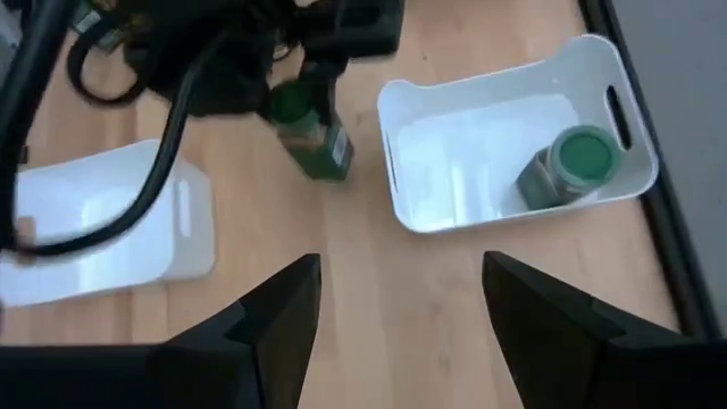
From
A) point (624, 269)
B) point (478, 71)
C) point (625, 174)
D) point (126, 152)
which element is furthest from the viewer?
point (478, 71)

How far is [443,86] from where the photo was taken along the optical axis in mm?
338

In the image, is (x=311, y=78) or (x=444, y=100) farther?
(x=444, y=100)

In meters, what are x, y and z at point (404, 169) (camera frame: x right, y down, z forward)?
(0.039, -0.037, 0.384)

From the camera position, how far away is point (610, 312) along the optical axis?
0.225 feet

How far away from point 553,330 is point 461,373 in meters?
0.295

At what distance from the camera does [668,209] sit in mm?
316

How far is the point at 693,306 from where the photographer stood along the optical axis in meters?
0.298

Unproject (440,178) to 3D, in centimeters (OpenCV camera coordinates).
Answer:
(7.4, -2.7, 37.4)

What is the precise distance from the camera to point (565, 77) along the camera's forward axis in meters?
0.335

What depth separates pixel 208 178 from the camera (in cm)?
42.3

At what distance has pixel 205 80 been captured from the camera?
6.96 inches

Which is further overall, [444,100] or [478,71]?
[478,71]

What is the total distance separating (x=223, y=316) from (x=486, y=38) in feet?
1.386

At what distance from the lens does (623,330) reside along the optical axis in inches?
2.45

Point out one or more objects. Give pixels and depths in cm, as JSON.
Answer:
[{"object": "white bin", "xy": [512, 135], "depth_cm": 36.9}, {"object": "green-lidded jar", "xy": [309, 128], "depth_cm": 28.1}]

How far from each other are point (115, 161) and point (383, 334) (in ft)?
1.061

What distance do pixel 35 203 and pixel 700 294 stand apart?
65.5 centimetres
